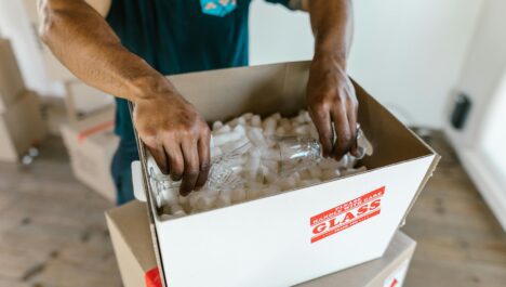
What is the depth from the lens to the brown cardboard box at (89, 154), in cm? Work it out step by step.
Edges: (98, 112), (113, 201)
True size across the view ≈ 36.8 cm
Size in the image = √((113 − 98)² + (201 − 112)²) = 90 px
Focal length ≈ 400 px
Distance from the camera = focal length × true size / size in the image = 400 × 36.8 / 90 = 163.6 cm
